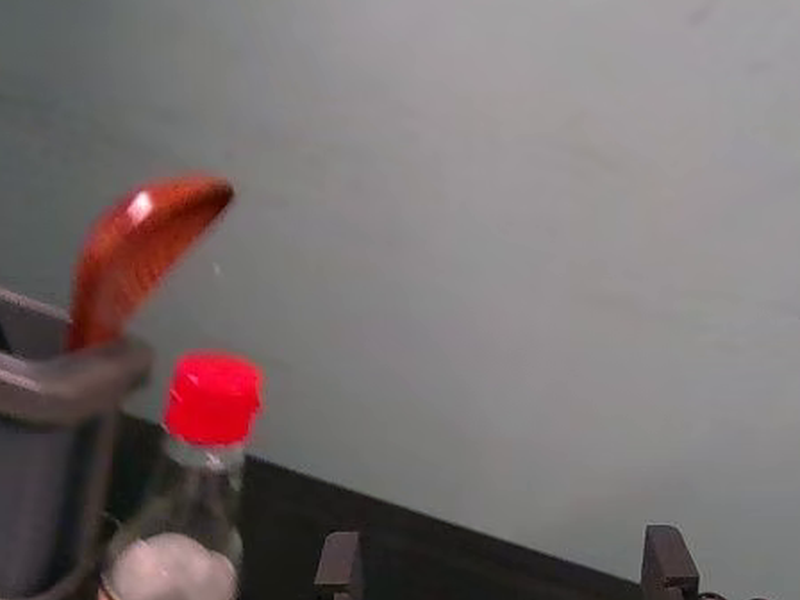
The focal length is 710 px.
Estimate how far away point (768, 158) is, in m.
0.712
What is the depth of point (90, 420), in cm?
24.1
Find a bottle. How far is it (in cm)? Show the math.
Pixel: (172, 566)
Edge pixels: (120, 530), (239, 554)
Apparent size = √((239 - 120)² + (554 - 530)²) = 121 px
Real size ≈ 4.4 cm
Distance from the camera = focal length × real size / apparent size = 710 × 4.4 / 121 = 25.8 cm
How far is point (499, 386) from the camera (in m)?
0.794
